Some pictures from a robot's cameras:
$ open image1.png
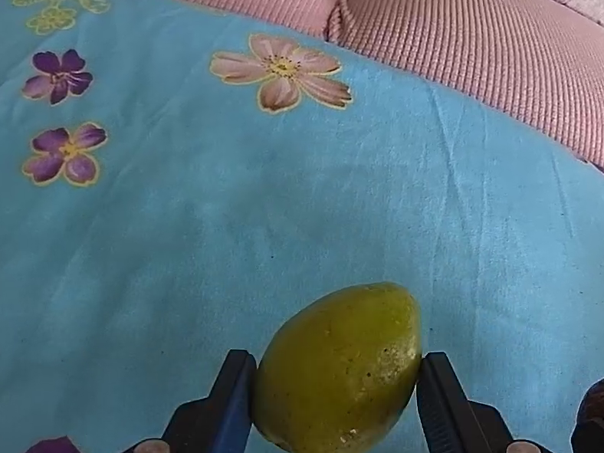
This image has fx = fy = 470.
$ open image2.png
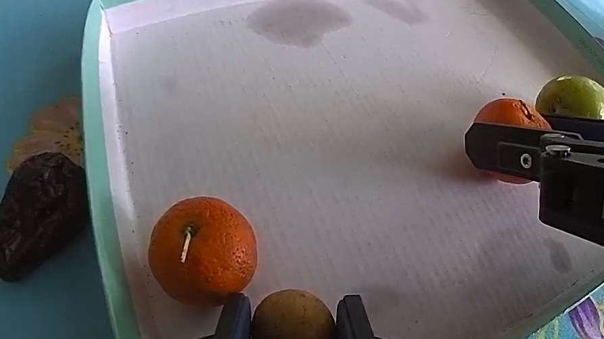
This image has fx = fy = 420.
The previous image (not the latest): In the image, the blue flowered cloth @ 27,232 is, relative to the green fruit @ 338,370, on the left.
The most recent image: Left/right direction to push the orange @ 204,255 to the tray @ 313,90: right.
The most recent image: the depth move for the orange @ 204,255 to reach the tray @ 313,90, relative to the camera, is farther
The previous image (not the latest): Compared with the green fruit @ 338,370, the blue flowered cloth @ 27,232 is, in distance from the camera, farther.
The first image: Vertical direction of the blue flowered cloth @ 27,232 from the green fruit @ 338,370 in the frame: up
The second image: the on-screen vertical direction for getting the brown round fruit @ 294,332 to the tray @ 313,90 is up
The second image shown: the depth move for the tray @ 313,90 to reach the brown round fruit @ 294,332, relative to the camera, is closer
